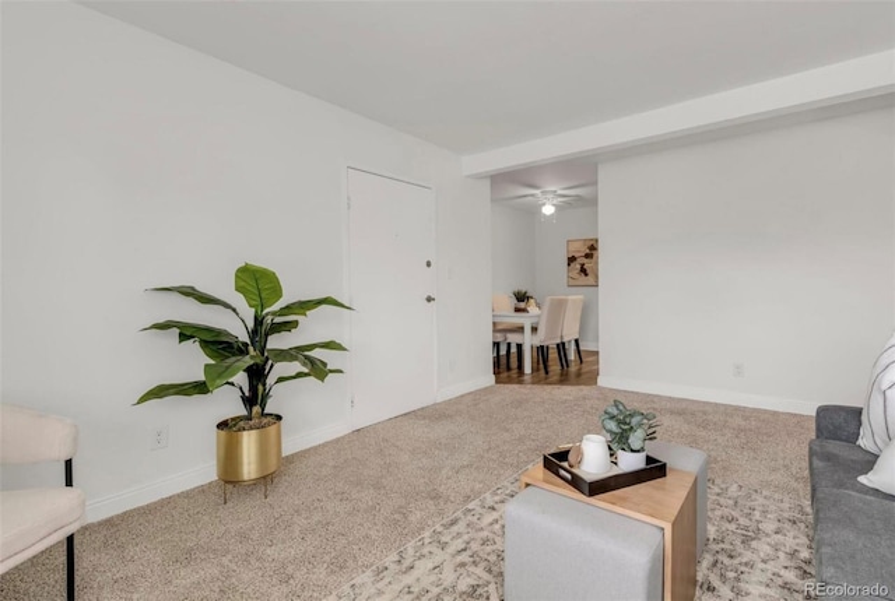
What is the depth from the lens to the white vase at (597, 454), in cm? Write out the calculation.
Opposite edges: (595, 434), (595, 474)
Actual span across the line of sight ≈ 12.8 cm
Span in pixels = 474 - 434 = 40 px
Focal length ≈ 440 px
Depth = focal length × actual span / span in pixels = 440 × 12.8 / 40 = 140.8 cm
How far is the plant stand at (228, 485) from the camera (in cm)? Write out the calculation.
Opposite edges: (221, 488), (273, 482)
Actual span across the line of sight ≈ 26.0 cm
Span in pixels = √((273 - 221)² + (488 - 482)²) = 52 px
Depth = focal length × actual span / span in pixels = 440 × 26.0 / 52 = 220.0 cm
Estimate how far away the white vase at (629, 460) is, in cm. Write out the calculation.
Opposite edges: (615, 460), (646, 460)
Actual span across the line of sight ≈ 9.6 cm
Span in pixels = 646 - 615 = 31 px
Depth = focal length × actual span / span in pixels = 440 × 9.6 / 31 = 136.3 cm
